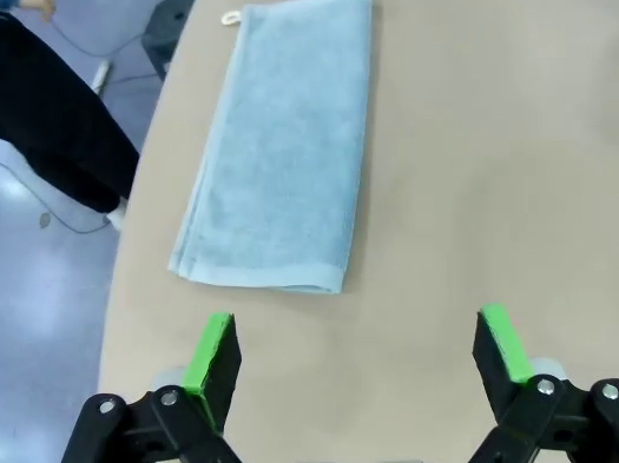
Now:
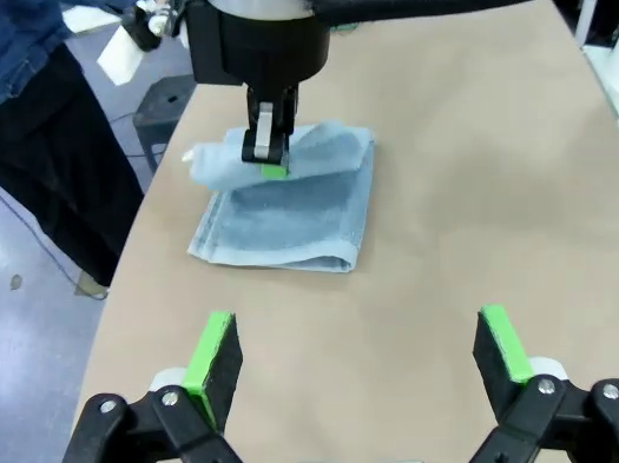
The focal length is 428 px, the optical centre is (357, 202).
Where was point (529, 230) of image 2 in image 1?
[542, 139]
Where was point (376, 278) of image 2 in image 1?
[381, 194]
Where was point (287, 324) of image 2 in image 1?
[293, 247]
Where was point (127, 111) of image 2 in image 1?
[136, 33]
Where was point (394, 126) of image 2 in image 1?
[397, 31]
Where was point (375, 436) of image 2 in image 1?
[383, 359]
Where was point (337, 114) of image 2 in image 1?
[336, 22]
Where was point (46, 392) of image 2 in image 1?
[84, 324]
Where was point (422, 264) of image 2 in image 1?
[428, 178]
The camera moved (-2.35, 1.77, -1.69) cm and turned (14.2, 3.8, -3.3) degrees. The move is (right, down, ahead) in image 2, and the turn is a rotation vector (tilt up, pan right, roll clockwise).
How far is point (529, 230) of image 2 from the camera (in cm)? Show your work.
Match in image 1: (542, 139)
Lens distortion: too large to triangulate
Depth ≈ 40.9 cm
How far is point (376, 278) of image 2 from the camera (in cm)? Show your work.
Match in image 1: (381, 194)
Lens distortion: small
Corrected for the turn = (381, 194) rotated by (-14.2, -3.8, 3.3) degrees = (350, 302)
Shift in x = 350 - 376 = -26 px
Pixels from centre = 350 - 357 = -7 px
Depth = (focal length · move right - pixels from centre · move ahead) / shift = (428 · (-2.35) - (-7) · (-1.69)) / (-26) = (-1005.8 - 11.83) / (-26) = -1017.63 / (-26) = 39.1 cm
